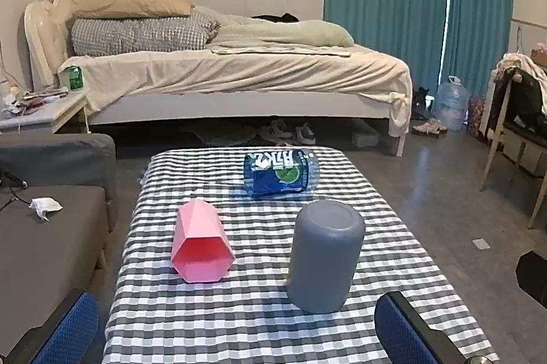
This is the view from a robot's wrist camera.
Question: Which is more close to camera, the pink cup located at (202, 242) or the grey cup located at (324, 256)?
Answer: The grey cup sits closer.

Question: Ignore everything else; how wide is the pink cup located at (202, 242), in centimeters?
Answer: The pink cup located at (202, 242): about 6.1cm.

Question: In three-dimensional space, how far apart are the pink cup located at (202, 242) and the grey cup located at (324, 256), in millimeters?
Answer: About 128mm.

